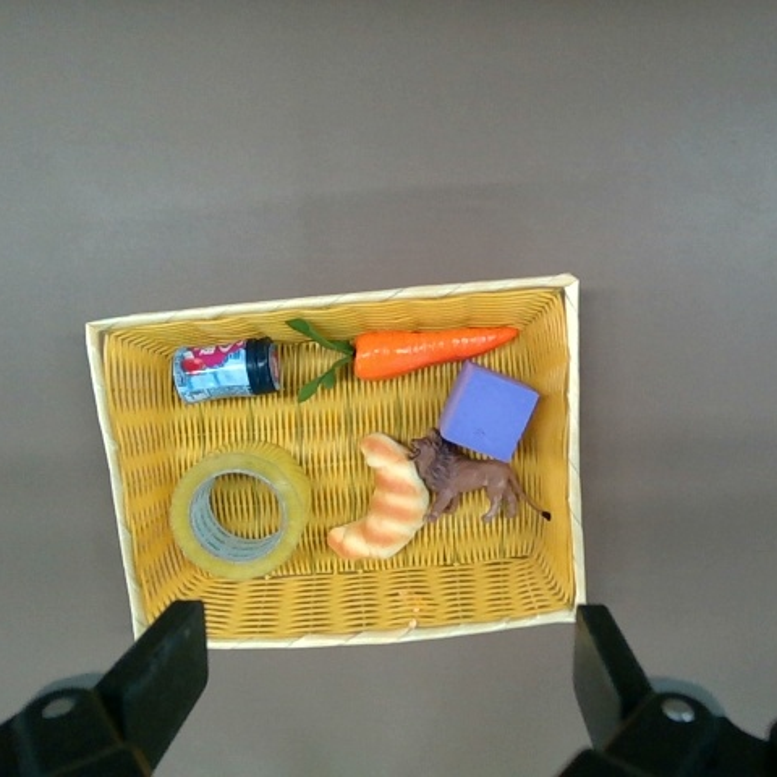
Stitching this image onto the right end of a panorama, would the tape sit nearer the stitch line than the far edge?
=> yes
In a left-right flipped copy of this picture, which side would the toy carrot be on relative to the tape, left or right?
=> left
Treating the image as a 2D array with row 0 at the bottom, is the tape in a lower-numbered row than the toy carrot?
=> yes
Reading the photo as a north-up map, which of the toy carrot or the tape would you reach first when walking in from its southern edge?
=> the tape
